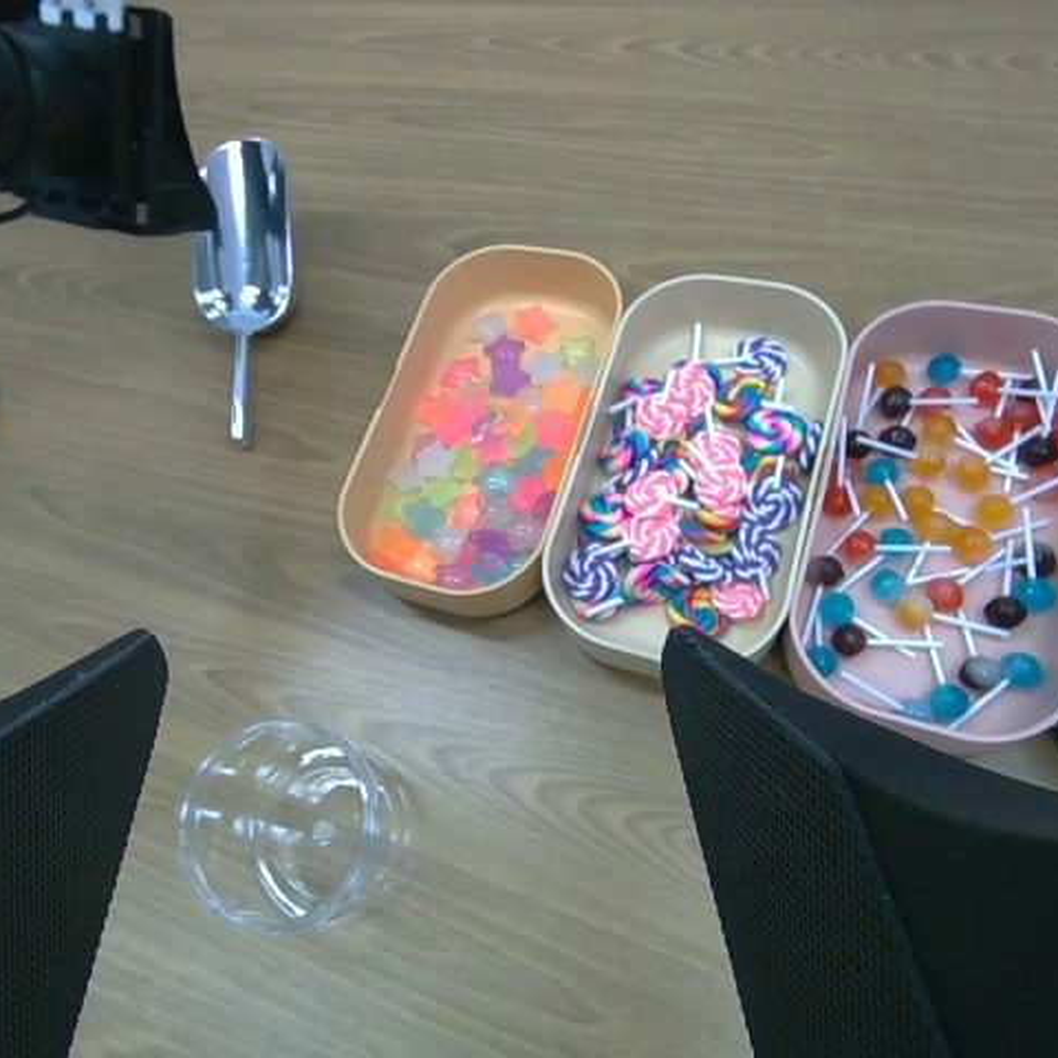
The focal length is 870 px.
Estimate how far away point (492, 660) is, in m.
0.406
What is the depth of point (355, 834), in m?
0.389
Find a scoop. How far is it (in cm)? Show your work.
Pixel: (243, 263)
Edges: (242, 139), (242, 446)
Span in pixels = 446 - 139 = 307 px
True span ≈ 17.7 cm
Depth = focal length · true span / span in pixels = 870 · 17.7 / 307 = 50.2 cm
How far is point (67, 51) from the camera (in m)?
0.370
